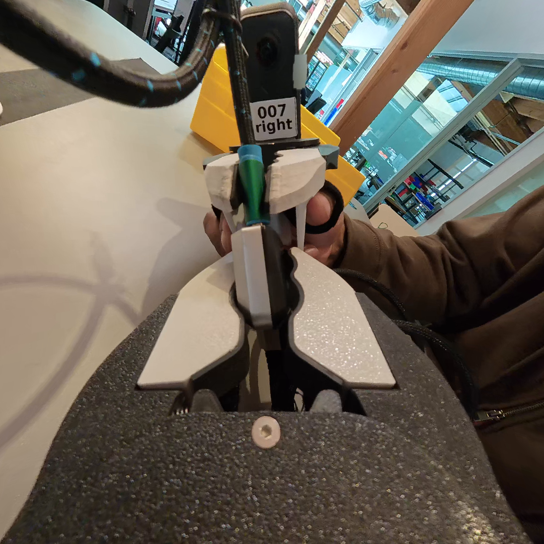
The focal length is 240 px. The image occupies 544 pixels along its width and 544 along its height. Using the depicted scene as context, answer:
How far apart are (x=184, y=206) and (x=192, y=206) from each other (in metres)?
0.010

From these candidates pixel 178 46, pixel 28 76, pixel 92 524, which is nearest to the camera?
pixel 92 524

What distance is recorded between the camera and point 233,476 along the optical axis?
0.144 feet

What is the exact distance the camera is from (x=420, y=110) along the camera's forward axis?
12.430 feet

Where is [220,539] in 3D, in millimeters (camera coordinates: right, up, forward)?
(-8, -42, 37)

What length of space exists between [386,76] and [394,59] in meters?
0.078

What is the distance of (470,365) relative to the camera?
0.325 metres

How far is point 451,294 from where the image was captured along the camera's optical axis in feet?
1.126

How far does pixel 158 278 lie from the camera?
0.180 metres

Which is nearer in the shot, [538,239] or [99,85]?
[99,85]

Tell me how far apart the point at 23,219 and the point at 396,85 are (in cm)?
191.2

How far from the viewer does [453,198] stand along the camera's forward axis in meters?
2.289

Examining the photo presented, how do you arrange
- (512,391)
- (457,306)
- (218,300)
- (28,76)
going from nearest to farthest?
(218,300) → (28,76) → (512,391) → (457,306)

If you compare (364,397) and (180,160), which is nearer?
(364,397)

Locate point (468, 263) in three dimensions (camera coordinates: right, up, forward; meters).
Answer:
(0.269, 0.012, 0.336)

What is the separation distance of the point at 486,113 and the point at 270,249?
5.565 meters

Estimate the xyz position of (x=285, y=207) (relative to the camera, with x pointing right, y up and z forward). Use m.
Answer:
(0.005, 0.028, 0.102)

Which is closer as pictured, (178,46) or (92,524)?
(92,524)

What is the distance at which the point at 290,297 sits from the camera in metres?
0.104

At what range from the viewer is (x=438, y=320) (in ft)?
1.204

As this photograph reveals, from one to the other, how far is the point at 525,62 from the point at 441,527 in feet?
11.916

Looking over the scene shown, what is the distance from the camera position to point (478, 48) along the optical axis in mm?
2701

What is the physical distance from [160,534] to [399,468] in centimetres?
4.2
